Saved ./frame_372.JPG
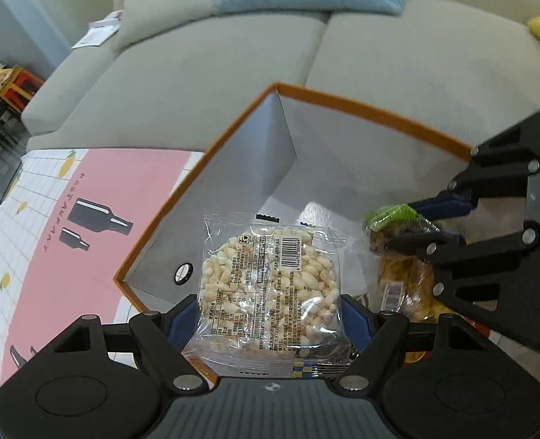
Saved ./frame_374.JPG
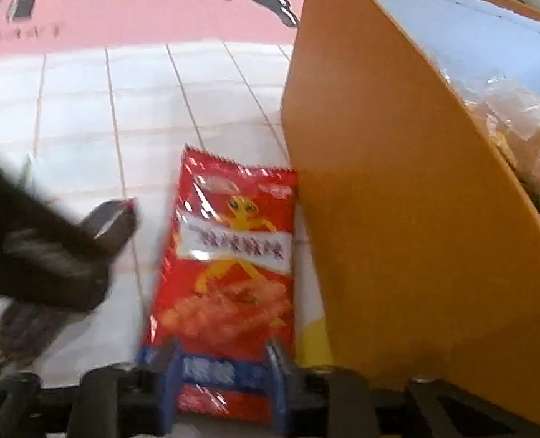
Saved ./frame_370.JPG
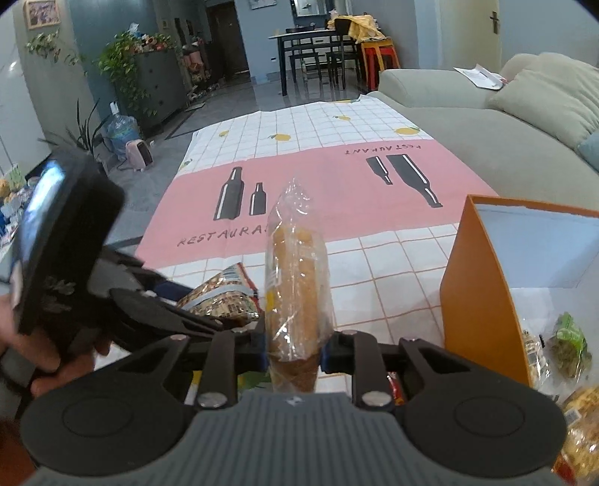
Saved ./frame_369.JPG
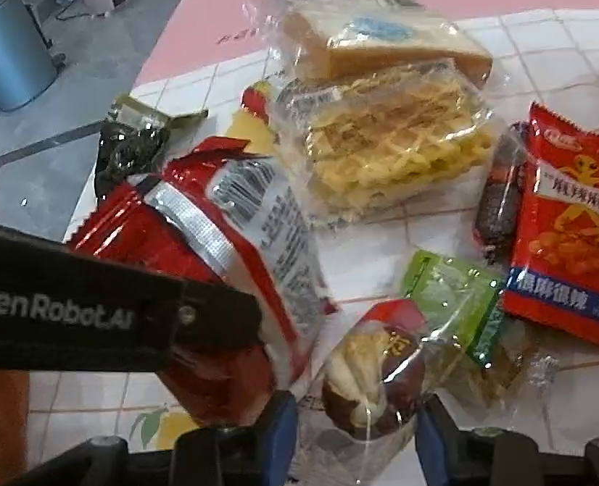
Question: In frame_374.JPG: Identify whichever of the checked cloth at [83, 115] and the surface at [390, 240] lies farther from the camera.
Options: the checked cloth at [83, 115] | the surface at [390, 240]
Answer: the checked cloth at [83, 115]

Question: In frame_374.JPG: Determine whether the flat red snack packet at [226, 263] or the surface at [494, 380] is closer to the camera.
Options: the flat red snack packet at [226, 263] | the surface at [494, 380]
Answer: the surface at [494, 380]

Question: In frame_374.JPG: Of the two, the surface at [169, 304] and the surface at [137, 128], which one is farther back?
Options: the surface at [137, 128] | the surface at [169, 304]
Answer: the surface at [137, 128]

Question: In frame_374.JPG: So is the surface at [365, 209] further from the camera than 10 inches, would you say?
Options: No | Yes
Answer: No

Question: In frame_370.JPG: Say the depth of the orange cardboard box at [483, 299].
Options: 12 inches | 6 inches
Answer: 6 inches

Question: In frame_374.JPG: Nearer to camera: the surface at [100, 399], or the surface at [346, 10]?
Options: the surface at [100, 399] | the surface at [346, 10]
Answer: the surface at [100, 399]

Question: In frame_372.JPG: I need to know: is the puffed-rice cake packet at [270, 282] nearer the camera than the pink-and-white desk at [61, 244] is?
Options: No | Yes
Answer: Yes

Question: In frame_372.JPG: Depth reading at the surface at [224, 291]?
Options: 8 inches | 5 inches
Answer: 5 inches

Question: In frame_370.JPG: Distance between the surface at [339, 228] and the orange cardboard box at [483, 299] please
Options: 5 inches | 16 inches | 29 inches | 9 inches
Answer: 9 inches

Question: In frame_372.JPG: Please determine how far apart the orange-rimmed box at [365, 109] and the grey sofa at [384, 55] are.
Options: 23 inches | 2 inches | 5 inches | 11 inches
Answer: 11 inches

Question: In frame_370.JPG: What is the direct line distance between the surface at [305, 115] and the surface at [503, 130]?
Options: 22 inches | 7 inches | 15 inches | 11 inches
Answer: 22 inches

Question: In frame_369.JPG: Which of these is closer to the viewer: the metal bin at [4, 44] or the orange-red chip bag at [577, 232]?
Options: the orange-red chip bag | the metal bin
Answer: the orange-red chip bag

